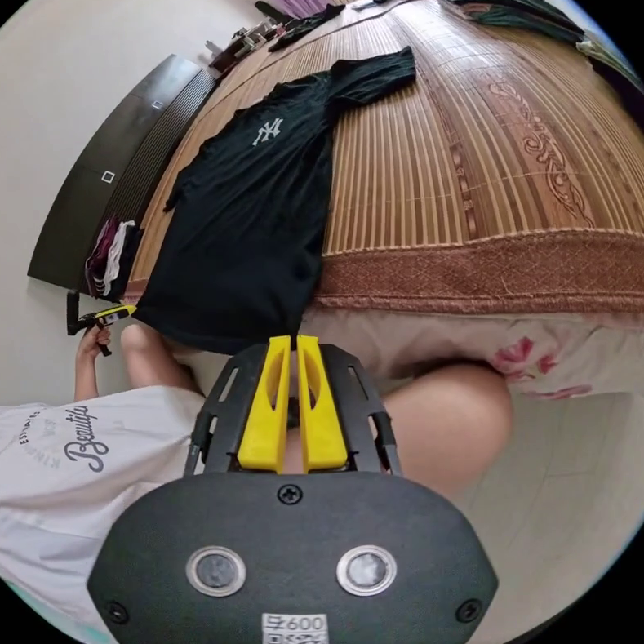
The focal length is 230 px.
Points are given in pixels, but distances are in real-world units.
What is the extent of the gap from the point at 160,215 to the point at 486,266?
1146 millimetres

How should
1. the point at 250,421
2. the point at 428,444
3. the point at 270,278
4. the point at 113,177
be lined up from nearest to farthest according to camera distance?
the point at 250,421 < the point at 428,444 < the point at 270,278 < the point at 113,177

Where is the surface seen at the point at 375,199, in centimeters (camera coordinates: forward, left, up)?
(28.0, -7.5, 16.2)

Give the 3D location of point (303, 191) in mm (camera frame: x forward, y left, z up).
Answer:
(357, 28, 224)

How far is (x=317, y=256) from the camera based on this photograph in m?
0.316

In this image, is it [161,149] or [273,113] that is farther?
[161,149]

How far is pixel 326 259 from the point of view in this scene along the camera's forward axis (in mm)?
306

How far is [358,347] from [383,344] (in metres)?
0.033

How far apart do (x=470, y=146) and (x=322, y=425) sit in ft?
1.109

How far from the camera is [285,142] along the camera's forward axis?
1.363 ft

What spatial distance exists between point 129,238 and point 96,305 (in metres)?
0.612

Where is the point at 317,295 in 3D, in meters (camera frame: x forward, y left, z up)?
(0.302, 0.005, 0.035)

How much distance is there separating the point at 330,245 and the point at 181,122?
218.3 cm

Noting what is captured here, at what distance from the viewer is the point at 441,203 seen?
0.759 feet

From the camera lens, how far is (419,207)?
245 millimetres

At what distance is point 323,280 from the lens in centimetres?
30.3

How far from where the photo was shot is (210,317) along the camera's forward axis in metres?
0.433

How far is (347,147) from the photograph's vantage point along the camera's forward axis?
328 mm

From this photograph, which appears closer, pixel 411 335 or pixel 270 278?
pixel 411 335

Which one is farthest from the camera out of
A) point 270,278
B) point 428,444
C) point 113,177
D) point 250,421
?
point 113,177

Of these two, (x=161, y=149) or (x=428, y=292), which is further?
(x=161, y=149)

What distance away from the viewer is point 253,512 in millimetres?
39
